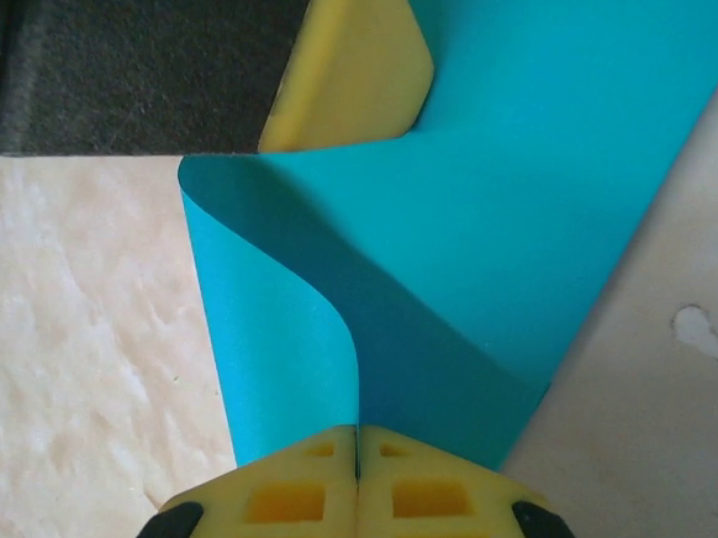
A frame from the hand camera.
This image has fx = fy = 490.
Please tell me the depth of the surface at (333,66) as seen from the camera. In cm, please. 7.0 centimeters.
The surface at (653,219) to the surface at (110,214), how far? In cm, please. 14.8 centimeters.
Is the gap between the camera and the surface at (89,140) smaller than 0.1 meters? Yes.
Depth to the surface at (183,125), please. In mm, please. 66 millimeters.
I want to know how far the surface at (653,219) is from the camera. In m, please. 0.079 meters.
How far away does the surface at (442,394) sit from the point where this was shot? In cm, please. 9.3 centimeters.
